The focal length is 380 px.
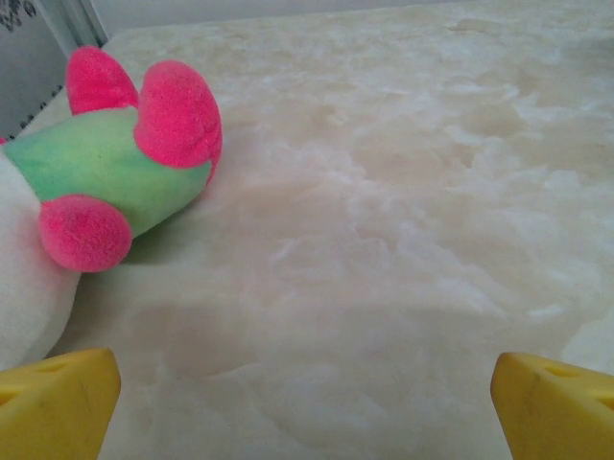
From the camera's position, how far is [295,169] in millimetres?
230

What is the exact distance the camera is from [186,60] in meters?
0.35

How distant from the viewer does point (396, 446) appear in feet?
0.42

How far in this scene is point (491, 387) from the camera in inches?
3.75

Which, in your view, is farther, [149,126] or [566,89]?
[566,89]

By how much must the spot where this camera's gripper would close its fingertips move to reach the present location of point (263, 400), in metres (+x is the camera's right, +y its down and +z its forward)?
(-0.015, 0.030, 0.051)

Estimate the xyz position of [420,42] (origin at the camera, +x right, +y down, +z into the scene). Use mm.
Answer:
(102, -163, 319)

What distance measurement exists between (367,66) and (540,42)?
0.452 ft

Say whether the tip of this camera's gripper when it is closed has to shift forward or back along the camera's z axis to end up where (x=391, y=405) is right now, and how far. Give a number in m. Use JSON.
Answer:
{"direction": "forward", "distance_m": 0.044}

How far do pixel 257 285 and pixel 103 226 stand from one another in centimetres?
7.1

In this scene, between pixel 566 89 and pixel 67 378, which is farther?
pixel 566 89

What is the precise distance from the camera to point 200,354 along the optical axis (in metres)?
0.16

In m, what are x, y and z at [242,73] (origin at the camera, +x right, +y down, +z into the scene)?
(-0.050, -0.136, 0.319)

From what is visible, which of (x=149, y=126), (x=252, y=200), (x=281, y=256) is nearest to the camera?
(x=149, y=126)

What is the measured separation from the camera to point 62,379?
0.247 feet

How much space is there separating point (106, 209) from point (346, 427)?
12.3 cm

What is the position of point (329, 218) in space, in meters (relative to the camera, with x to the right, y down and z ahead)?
(0.015, -0.008, 0.202)

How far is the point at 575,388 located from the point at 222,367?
0.12m

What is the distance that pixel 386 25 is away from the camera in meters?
0.35

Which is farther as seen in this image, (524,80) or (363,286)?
(524,80)

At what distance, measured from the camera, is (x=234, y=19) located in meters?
0.41

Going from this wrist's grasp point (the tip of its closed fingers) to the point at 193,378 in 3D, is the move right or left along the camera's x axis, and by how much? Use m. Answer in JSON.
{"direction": "left", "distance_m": 0.045}

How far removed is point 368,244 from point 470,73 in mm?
181

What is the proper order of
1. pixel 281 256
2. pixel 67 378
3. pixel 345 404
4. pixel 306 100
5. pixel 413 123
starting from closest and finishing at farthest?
pixel 67 378 → pixel 345 404 → pixel 281 256 → pixel 413 123 → pixel 306 100

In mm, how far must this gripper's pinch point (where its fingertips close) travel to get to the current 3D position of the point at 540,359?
55

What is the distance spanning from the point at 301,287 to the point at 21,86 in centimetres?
38.1

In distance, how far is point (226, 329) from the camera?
0.17 meters
